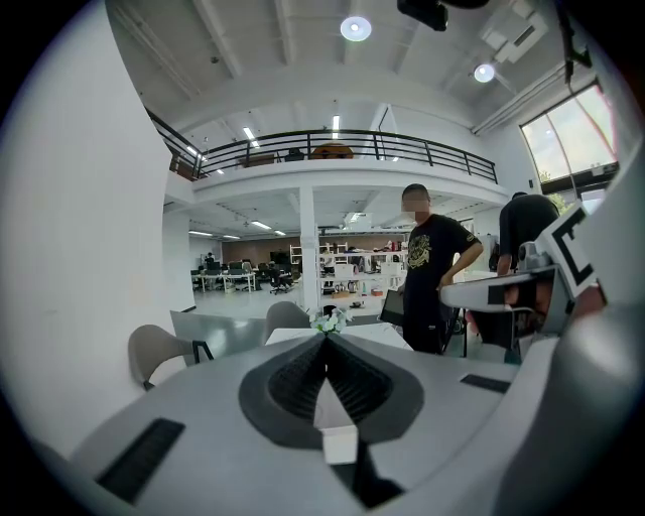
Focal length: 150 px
Tell me the distance between pixel (359, 231) and pixel (371, 177). Answer in feet.

3.3 ft

distance pixel (342, 167) and pixel (425, 172)
Answer in feet.

5.3 ft

quick q: pixel (365, 169) under 10 ft from the cam?

yes

Guess how far pixel (224, 231) is from the lens. Answer in feet.

17.0 ft

